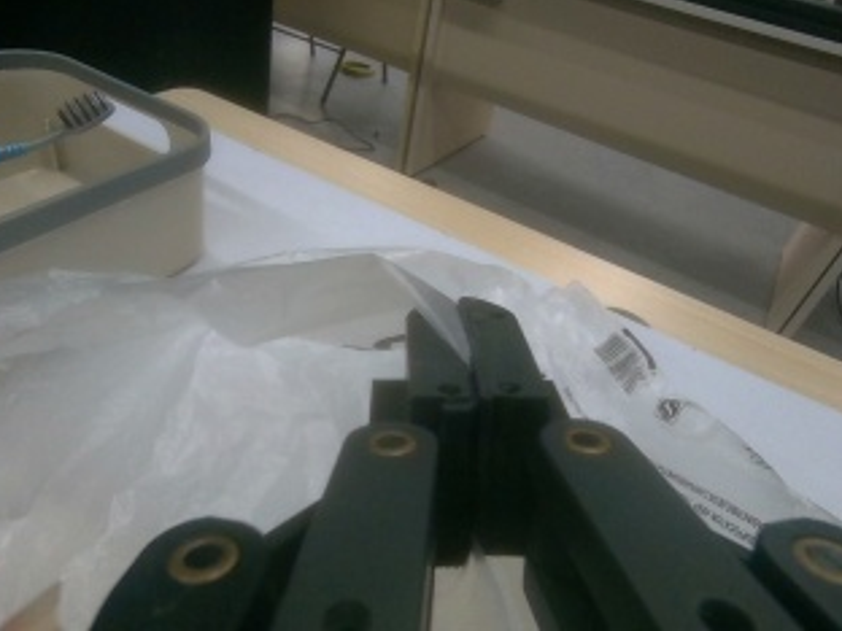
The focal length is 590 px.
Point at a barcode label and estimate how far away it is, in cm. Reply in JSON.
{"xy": [622, 354], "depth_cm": 34.7}
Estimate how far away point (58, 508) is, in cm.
24.3
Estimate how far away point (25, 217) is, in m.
0.27
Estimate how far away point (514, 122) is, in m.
2.50
